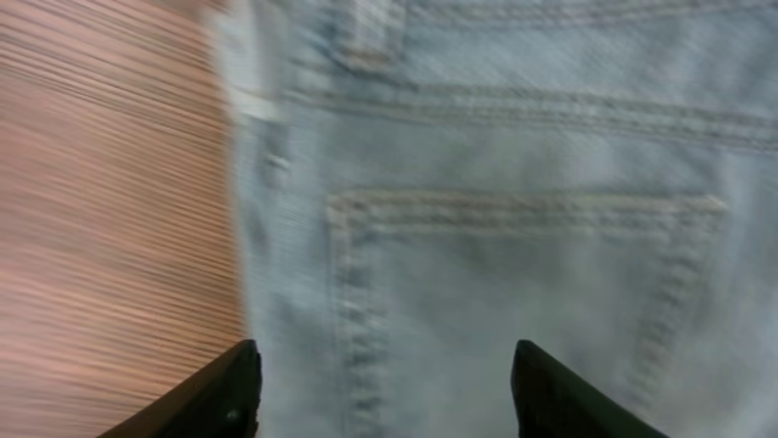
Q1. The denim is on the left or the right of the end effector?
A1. Confirmed: right.

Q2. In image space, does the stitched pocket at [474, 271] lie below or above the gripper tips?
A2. In the image, the stitched pocket at [474, 271] is above the gripper tips.

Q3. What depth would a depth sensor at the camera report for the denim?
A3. Roughly 165 mm.

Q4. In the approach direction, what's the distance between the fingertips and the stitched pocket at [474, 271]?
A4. 74 mm forward.

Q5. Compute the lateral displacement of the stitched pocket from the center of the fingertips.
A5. 38 mm right, roughly.

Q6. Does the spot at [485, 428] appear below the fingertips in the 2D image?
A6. Yes.

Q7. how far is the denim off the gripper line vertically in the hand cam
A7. Move 14 mm up.

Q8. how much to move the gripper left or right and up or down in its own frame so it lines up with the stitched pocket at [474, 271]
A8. The gripper should go 38 mm right and 24 mm down.

